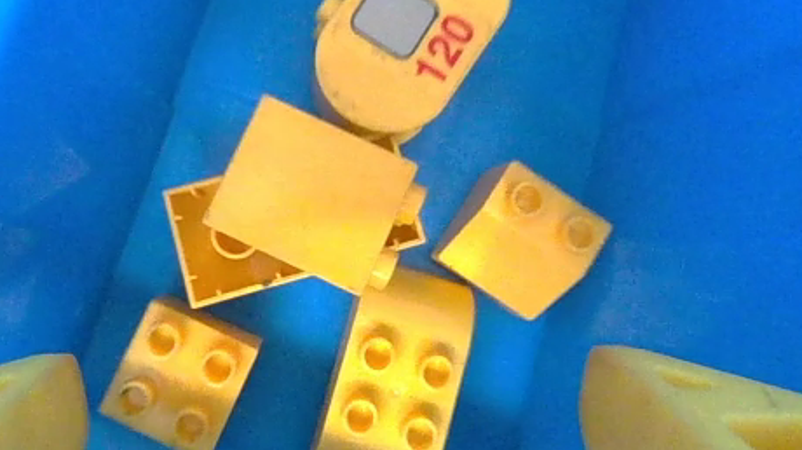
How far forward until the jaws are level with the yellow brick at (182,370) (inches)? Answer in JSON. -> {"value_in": 2.5}
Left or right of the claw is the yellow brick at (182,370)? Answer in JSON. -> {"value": "left"}
